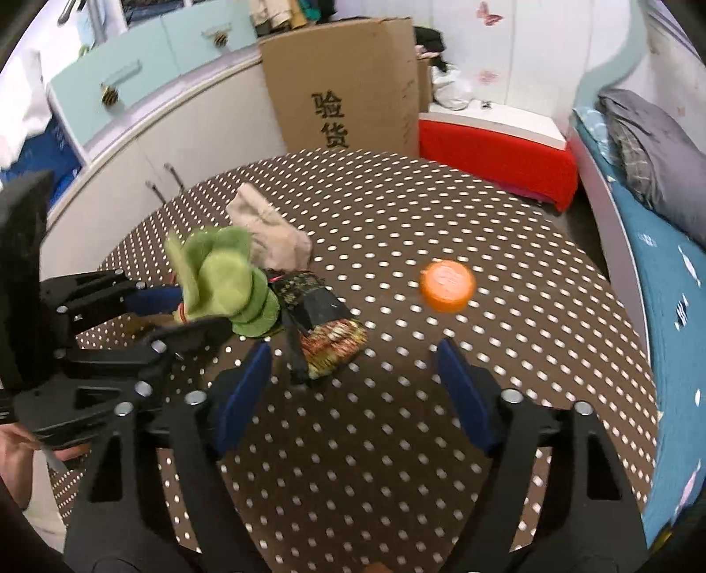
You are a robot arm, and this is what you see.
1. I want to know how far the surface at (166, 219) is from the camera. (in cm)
About 24.8 centimetres.
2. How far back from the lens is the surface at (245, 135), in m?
Approximately 0.779 metres.
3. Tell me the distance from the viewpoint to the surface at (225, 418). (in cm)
Looks like 6.4 centimetres.
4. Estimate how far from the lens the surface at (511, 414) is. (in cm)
The depth is 6.2 centimetres.
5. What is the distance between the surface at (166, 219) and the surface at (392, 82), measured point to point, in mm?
Roughly 710 millimetres in a straight line.
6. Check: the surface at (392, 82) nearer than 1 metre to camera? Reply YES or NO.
YES
